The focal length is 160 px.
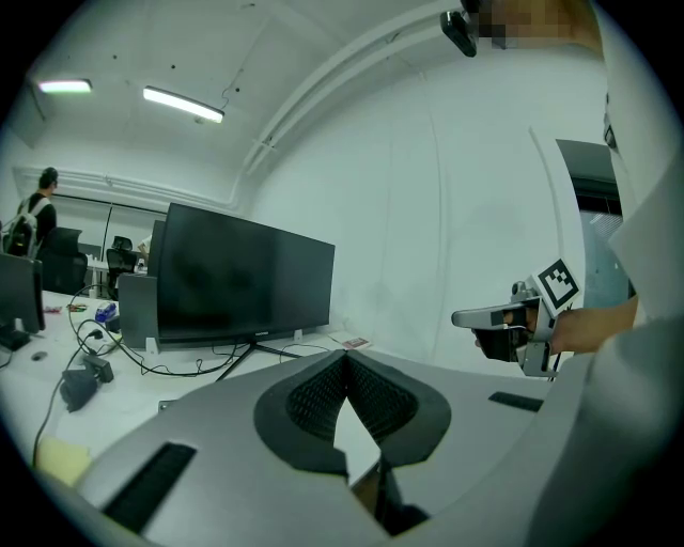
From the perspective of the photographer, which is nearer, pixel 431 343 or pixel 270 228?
pixel 270 228

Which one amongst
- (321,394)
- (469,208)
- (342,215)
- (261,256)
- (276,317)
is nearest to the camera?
(321,394)

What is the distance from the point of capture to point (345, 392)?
9.7 cm

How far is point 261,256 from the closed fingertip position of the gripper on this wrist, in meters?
0.456

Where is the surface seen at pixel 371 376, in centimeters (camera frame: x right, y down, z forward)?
(1.5, 5.7, 7.9)

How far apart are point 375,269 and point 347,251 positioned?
245 mm

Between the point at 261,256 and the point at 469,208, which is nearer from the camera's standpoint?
the point at 261,256

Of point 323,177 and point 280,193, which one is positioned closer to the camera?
point 323,177

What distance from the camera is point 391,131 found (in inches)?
34.30

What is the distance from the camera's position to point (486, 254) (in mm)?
510

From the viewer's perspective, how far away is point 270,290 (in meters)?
0.498

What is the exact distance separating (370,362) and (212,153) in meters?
3.554

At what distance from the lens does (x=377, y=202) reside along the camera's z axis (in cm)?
89.7

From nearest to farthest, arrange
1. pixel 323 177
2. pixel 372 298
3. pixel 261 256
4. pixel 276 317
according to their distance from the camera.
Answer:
pixel 261 256 < pixel 276 317 < pixel 372 298 < pixel 323 177

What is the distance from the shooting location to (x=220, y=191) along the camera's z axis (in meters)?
2.169

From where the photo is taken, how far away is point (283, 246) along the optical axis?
52.5 centimetres

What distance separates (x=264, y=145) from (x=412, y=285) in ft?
8.532

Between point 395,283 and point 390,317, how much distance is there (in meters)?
0.170

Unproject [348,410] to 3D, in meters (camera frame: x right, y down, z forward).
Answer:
(0.014, 0.340, 0.327)

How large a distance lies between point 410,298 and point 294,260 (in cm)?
53.2

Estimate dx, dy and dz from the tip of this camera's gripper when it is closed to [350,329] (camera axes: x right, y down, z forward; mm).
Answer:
(31, 277, 806)

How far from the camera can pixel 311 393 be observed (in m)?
0.069

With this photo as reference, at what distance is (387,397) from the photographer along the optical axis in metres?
0.067

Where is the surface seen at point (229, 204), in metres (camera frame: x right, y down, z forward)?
(-1.929, -1.168, 2.278)

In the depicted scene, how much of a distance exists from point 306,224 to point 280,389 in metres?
1.457

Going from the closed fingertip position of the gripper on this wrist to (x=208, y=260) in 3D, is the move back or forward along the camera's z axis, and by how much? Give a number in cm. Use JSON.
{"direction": "forward", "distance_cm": 24.3}

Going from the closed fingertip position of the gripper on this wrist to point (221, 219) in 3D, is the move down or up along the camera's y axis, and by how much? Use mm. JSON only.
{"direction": "up", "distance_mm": 201}
